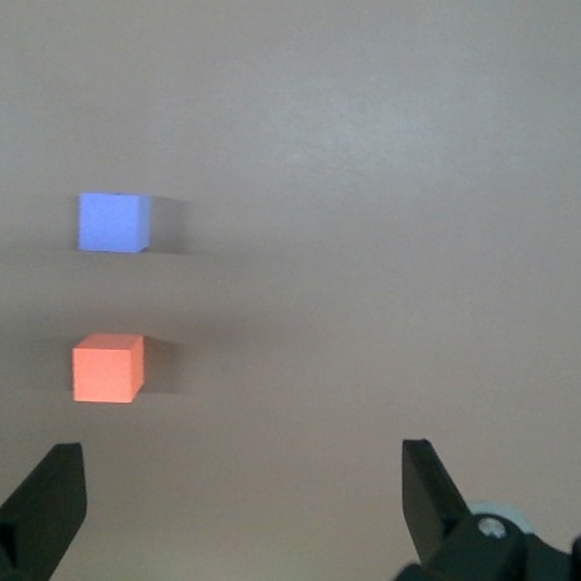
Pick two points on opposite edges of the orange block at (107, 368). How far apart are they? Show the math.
Actual size ≈ 7.5 cm
Edges: (107, 335), (107, 401)
Apparent size = 401 - 335 = 66 px
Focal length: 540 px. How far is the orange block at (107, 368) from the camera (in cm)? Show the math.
Depth = focal length × actual size / apparent size = 540 × 7.5 / 66 = 61.4 cm
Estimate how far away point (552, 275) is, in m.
0.629
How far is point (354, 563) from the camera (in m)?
0.686
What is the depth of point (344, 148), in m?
0.608
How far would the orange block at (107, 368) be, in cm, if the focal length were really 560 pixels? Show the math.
Depth = focal length × actual size / apparent size = 560 × 7.5 / 66 = 63.6 cm
